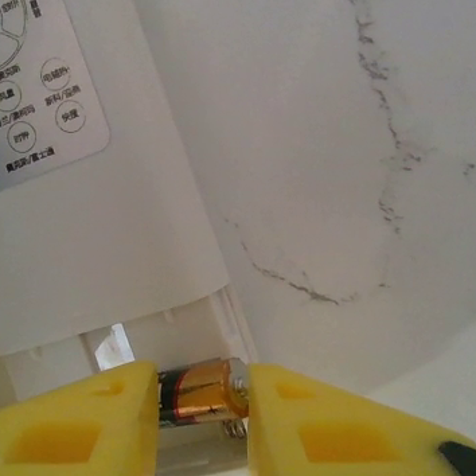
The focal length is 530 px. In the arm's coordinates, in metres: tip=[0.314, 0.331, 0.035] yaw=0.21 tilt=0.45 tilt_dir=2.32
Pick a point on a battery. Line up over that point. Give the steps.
Battery: pixel (207, 391)
Where the gripper would land: (203, 383)
Gap right in the picture ≈ 0.001 m
Gap up in the picture ≈ -0.001 m
Picture right, in the arm's axes = (cos(yaw), sin(yaw)) = (cos(0.21), sin(0.21)) = (0.978, 0.208)
Picture up, in the arm's axes = (-sin(yaw), cos(yaw)) = (-0.208, 0.978)
Move = gap right · picture right + gap up · picture up = 0.001 · (0.978, 0.208) + (-0.001) · (-0.208, 0.978) = (0.001, -0.001) m
New position = tip + move = (0.314, 0.331) + (0.001, -0.001) = (0.315, 0.330) m
Length of the move = √(0.001² + (-0.001)²) = 0.001 m
Lined up to begin with (within 0.02 m)? 0.001 < 0.02, so yes
